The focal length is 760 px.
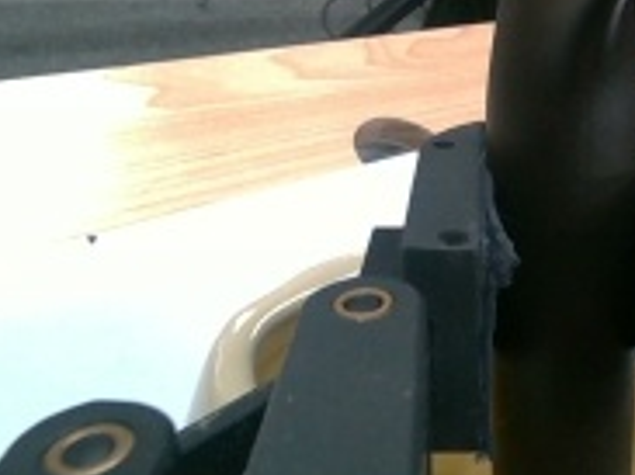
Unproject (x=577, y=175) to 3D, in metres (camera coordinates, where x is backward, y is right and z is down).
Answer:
(-0.088, 0.031, -0.007)

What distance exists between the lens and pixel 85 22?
1.487 metres

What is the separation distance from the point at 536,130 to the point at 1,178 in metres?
0.238

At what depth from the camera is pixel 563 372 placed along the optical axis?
3.73 inches

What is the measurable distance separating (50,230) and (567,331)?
8.55 inches

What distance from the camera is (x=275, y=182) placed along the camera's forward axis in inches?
12.44

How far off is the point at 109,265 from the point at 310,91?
6.06 inches

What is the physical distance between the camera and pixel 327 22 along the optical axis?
5.603 ft

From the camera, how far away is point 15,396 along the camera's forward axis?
0.706 feet

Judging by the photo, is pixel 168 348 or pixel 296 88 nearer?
pixel 168 348

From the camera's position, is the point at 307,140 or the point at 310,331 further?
the point at 307,140

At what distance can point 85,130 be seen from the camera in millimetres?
313

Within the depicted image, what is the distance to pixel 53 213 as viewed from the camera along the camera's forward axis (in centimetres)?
28.0

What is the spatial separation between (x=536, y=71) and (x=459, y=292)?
0.095 ft

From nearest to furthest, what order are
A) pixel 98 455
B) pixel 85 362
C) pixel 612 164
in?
1. pixel 98 455
2. pixel 612 164
3. pixel 85 362

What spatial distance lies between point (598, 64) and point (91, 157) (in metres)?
0.248

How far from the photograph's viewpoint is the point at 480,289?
0.263 ft

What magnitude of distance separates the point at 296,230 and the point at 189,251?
0.124 ft

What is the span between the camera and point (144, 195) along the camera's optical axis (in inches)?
11.62

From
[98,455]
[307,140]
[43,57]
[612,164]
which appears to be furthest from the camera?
[43,57]

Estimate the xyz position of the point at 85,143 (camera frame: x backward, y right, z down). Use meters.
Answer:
(-0.308, -0.086, -0.036)

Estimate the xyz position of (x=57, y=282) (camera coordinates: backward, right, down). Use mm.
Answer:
(-240, -73, 12)

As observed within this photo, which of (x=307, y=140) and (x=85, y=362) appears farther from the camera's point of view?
(x=307, y=140)
